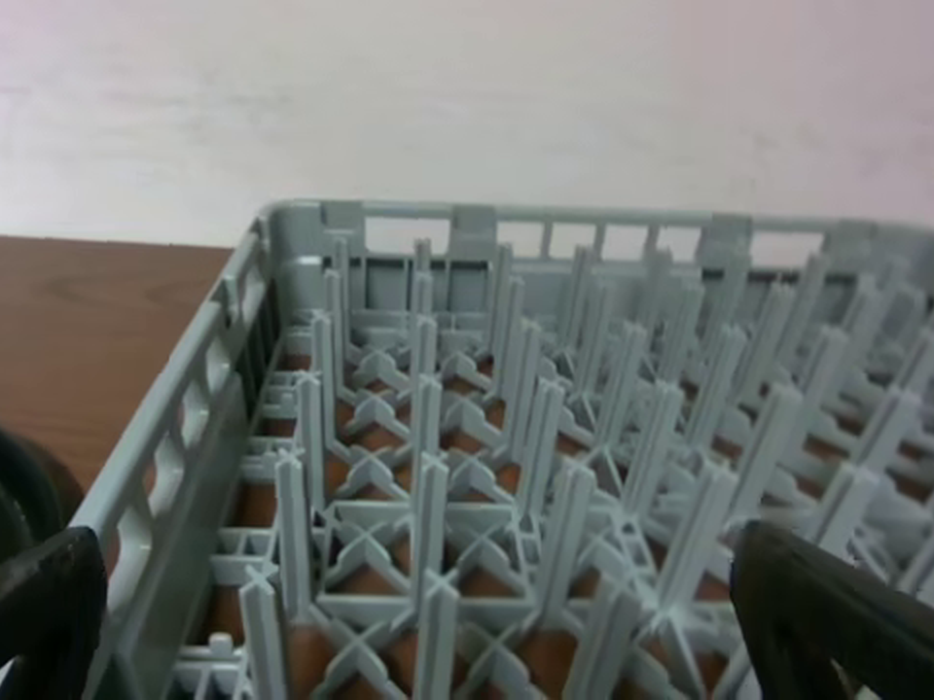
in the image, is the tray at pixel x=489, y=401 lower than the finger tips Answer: No.
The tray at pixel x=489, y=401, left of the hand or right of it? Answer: Right, no doubt.
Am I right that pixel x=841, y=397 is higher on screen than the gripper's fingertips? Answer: Yes.
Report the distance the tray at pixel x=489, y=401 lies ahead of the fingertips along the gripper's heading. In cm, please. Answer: Close to 27.7 cm.
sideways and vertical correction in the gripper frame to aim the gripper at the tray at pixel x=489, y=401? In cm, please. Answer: It's 4.6 cm right and 12.5 cm down in the gripper's frame.
